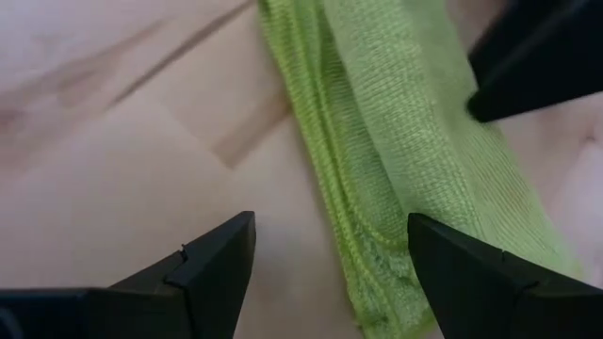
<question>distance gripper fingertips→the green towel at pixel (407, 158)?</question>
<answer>35 mm</answer>
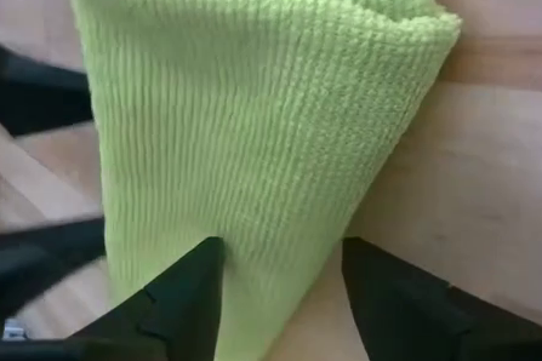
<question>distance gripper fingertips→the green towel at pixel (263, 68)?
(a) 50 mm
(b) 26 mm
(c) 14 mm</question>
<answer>(a) 50 mm</answer>
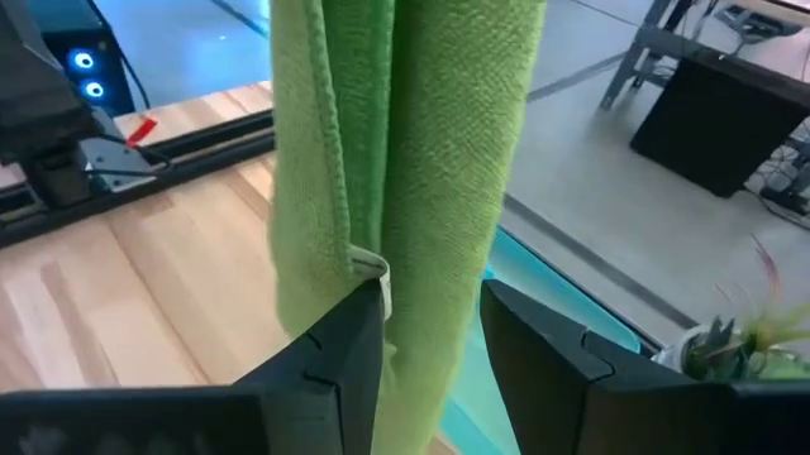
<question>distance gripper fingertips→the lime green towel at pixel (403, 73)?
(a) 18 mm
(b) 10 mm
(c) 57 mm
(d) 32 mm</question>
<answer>(c) 57 mm</answer>
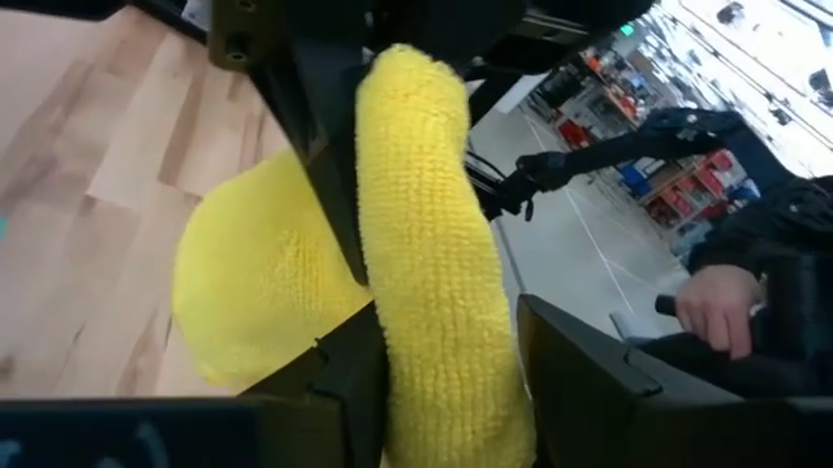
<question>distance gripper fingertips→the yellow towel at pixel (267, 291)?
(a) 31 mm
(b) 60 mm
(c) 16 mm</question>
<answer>(b) 60 mm</answer>
